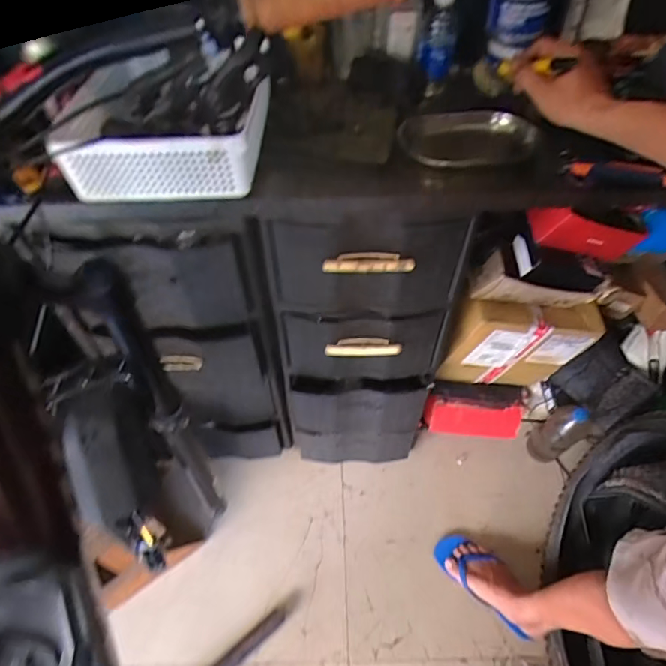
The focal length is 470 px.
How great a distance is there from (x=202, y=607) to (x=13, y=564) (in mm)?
929

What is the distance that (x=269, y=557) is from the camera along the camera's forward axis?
3.785ft

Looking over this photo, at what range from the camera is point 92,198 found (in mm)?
599

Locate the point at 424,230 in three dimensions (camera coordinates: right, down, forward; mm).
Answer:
(133, -149, 676)

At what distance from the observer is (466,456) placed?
129.3 cm

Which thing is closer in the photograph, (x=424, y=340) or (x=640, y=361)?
(x=424, y=340)

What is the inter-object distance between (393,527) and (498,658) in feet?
1.128

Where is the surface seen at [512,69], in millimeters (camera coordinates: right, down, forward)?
(235, -344, 608)

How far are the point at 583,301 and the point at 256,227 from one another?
67.2cm

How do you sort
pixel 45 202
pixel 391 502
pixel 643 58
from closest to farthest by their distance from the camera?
pixel 45 202
pixel 643 58
pixel 391 502

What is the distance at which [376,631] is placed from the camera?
105.2cm

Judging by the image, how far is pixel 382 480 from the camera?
1255 millimetres

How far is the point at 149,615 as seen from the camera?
3.434ft

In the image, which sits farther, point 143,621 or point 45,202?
point 143,621

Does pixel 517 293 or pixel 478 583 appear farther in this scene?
pixel 478 583

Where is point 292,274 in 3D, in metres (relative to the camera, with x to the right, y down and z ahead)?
(-0.066, -0.097, 0.770)

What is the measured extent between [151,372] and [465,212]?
471mm

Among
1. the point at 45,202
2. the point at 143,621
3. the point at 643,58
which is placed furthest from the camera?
the point at 143,621

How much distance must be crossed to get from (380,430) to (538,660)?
586mm

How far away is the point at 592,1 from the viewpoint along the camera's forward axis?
2.473 feet

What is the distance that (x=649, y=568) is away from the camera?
0.624m

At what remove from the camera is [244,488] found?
125.2 centimetres

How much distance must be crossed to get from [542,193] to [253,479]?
3.282ft
